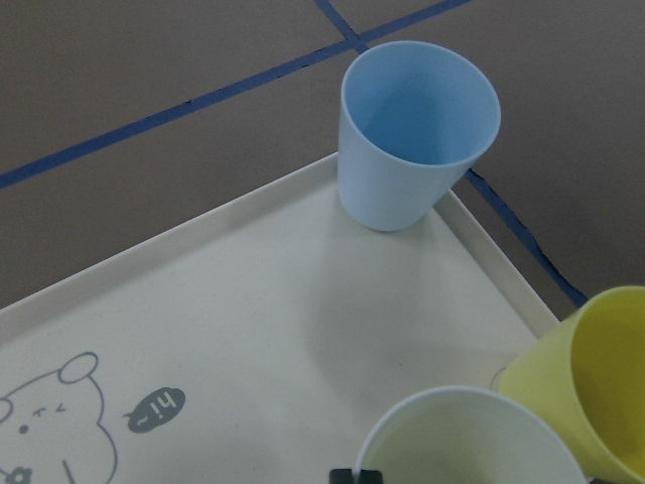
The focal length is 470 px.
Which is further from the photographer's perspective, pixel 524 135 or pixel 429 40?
pixel 429 40

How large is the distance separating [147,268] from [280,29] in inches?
8.17

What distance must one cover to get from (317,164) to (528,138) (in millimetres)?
157

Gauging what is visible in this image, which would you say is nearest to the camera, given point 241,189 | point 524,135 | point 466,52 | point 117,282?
point 117,282

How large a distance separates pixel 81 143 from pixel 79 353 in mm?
132

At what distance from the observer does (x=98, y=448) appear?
0.218m

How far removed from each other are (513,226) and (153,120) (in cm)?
24.0

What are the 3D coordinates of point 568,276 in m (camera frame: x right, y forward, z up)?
(0.151, 0.288, -0.020)

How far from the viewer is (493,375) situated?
0.254 m

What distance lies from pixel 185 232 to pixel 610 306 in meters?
0.211

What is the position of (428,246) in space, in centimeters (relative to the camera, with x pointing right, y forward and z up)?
(6.4, 28.3, -0.1)

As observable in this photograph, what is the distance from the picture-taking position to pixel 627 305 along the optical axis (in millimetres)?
200

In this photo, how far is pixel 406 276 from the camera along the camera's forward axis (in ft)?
0.895

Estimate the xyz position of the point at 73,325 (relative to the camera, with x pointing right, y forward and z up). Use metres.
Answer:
(-0.128, 0.240, -0.041)

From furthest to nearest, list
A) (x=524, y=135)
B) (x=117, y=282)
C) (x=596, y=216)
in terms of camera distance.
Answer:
(x=524, y=135), (x=596, y=216), (x=117, y=282)

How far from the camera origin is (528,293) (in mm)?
269

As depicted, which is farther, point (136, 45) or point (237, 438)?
point (136, 45)

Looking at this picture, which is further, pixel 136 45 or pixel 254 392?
pixel 136 45

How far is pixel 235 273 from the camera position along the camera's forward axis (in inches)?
10.27

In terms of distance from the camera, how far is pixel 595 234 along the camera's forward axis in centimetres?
30.3

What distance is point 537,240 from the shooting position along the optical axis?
296 mm

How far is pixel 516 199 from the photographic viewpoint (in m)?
0.308

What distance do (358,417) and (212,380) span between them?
0.076 metres
